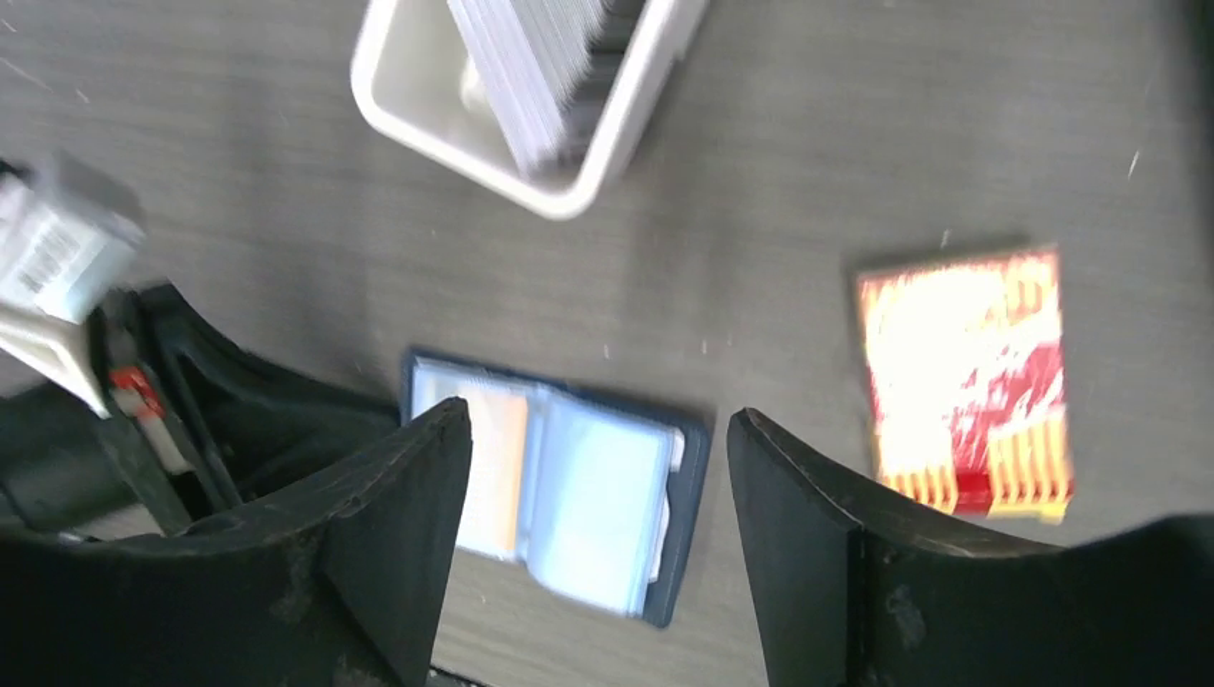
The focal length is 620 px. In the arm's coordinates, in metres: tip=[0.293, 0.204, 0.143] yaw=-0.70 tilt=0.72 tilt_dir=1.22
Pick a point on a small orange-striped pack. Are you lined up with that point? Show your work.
Small orange-striped pack: pixel (958, 315)
Going straight down, the gripper lands at: (688, 323)
Offset right in the picture ≈ 0.102 m
Offset up in the picture ≈ 0.011 m
Picture right, in the arm's axes = (cos(yaw), sin(yaw)) = (cos(-0.70), sin(-0.70)) = (0.765, -0.644)
Picture up, in the arm's axes = (-sin(yaw), cos(yaw)) = (0.644, 0.765)
Move = offset right * picture right + offset up * picture up = 0.102 * (0.765, -0.644) + 0.011 * (0.644, 0.765) = (0.085, -0.057) m
Goal = tip + move = (0.293, 0.204) + (0.085, -0.057) = (0.378, 0.147) m
Length of the move = sqrt(0.085^2 + (-0.057)^2) = 0.102 m
Lined up (within 0.02 m)? 0.102 >= 0.02, so no
